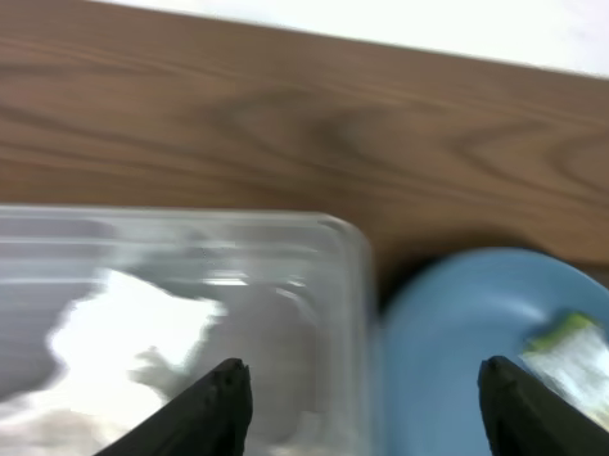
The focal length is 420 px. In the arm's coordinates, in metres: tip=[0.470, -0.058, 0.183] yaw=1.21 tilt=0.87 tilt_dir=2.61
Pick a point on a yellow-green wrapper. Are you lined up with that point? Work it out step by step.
Yellow-green wrapper: pixel (596, 373)
Spot straight below the gripper: (300, 394)
Gap right in the picture ≈ 0.172 m
Gap up in the picture ≈ 0.012 m
Picture right, in the arm's axes = (cos(yaw), sin(yaw)) = (cos(1.21), sin(1.21)) = (0.353, 0.936)
Picture up, in the arm's axes = (-sin(yaw), cos(yaw)) = (-0.936, 0.353)
Move = gap right × picture right + gap up × picture up = 0.172 × (0.353, 0.936) + 0.012 × (-0.936, 0.353) = (0.049, 0.165) m
New position = tip + move = (0.470, -0.058) + (0.049, 0.165) = (0.519, 0.107) m
Distance to move = √(0.049² + 0.165²) = 0.172 m
Lined up (within 0.02 m)? 0.172 ≥ 0.02, so no
